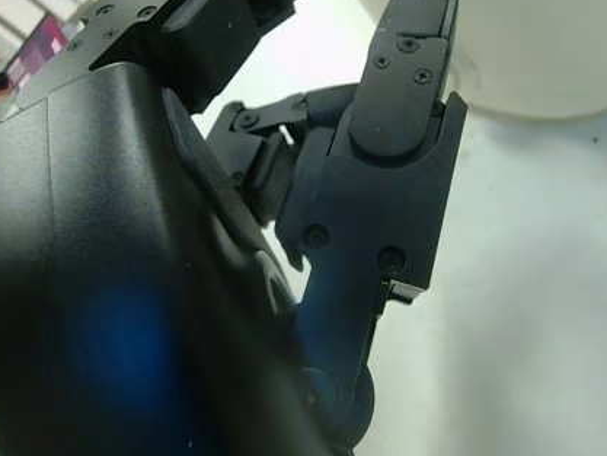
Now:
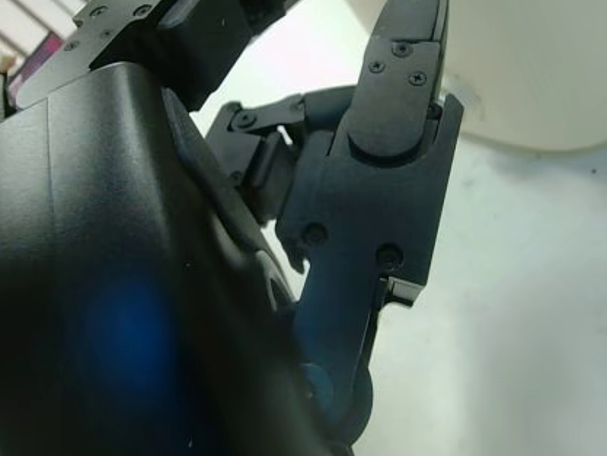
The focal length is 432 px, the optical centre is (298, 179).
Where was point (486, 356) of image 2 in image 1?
[478, 334]
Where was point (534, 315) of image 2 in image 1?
[529, 292]
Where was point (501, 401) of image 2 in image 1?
[492, 381]
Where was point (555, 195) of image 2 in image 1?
[553, 167]
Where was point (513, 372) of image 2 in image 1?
[505, 351]
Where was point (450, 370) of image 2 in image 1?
[440, 349]
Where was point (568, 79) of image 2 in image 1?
[568, 41]
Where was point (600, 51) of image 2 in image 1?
[602, 9]
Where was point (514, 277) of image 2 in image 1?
[508, 253]
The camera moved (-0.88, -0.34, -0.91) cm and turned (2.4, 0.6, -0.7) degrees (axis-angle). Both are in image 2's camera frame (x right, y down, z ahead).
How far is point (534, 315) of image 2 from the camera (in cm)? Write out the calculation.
Match in image 1: (529, 292)
Lens distortion: small
Corrected for the turn = (529, 292) rotated by (-2.4, -0.6, 0.7) degrees = (524, 314)
Parallax in x = 524 - 534 = -10 px
Pixels from centre = 524 - 298 = 226 px
Depth = (focal length * move right - pixels from centre * move ahead) / parallax = (432 * (-0.88) - 226 * (-0.91)) / (-10) = (-380.16 - (-205.66)) / (-10) = -174.5 / (-10) = 17.4 cm
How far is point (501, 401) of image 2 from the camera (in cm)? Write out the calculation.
Match in image 1: (492, 381)
Lens distortion: small
Corrected for the turn = (492, 381) rotated by (-2.4, -0.6, 0.7) degrees = (488, 405)
Parallax in x = 488 - 501 = -13 px
Pixels from centre = 488 - 298 = 190 px
Depth = (focal length * move right - pixels from centre * move ahead) / parallax = (432 * (-0.88) - 190 * (-0.91)) / (-13) = (-380.16 - (-172.9)) / (-13) = -207.26 / (-13) = 15.9 cm
